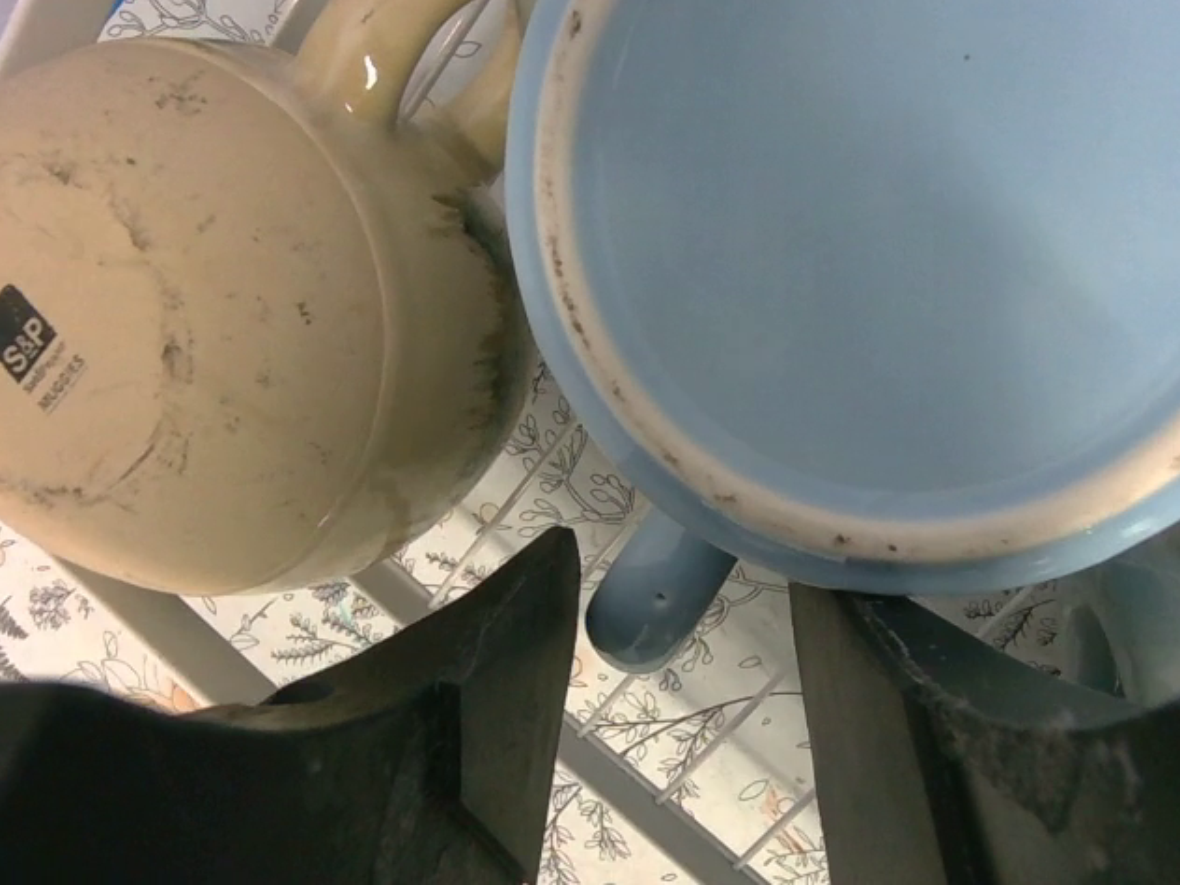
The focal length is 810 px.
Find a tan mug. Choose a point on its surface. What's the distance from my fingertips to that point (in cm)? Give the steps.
Where the fingertips would meet: at (683, 546), depth ≈ 14.9 cm
Tan mug: at (210, 344), depth ≈ 11.3 cm
Forward = object depth - fingertip depth = 11.3 - 14.9 = -3.6 cm
Right of the fingertips ≈ -6.7 cm
Down from the fingertips ≈ -3.3 cm
Straight-line distance = sqrt(forward^2 + right^2 + down^2) = sqrt((-3.6)^2 + (-6.7)^2 + (-3.3)^2) = 8.3 cm
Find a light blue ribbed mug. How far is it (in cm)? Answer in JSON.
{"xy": [945, 236], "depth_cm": 9.8}
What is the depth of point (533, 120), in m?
0.10
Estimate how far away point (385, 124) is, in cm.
13.7
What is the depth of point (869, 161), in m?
0.10
